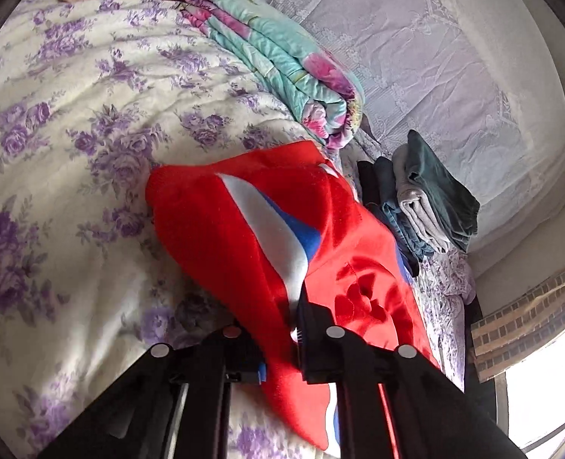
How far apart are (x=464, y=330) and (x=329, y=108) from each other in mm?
1034

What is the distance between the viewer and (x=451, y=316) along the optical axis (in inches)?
28.74

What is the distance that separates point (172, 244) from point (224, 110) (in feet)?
0.567

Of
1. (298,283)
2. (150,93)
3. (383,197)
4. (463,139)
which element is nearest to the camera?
(298,283)

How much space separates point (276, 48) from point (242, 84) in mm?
118

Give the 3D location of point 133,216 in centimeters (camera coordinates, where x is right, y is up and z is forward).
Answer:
(-7.9, 0.7, 10.5)

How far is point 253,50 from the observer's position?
304mm

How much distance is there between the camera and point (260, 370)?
73mm

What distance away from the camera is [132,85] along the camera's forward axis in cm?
13.2

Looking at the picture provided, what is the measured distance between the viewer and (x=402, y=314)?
0.925 feet

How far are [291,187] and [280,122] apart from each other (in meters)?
0.192

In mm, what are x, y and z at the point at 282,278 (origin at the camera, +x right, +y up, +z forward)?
(0, -21, 99)

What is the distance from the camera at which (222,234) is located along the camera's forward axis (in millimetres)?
97

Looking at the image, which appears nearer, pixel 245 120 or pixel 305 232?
pixel 305 232

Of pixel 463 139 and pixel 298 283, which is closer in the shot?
pixel 298 283

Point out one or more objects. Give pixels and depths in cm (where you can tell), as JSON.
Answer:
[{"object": "lace-covered wall", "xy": [454, 77]}, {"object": "folded teal floral quilt", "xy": [284, 66], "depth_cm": 31.6}, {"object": "bright window", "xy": [541, 398]}, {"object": "floral bedspread", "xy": [76, 141]}]

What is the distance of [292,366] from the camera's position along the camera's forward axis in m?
0.084

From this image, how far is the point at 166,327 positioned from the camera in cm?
9.1
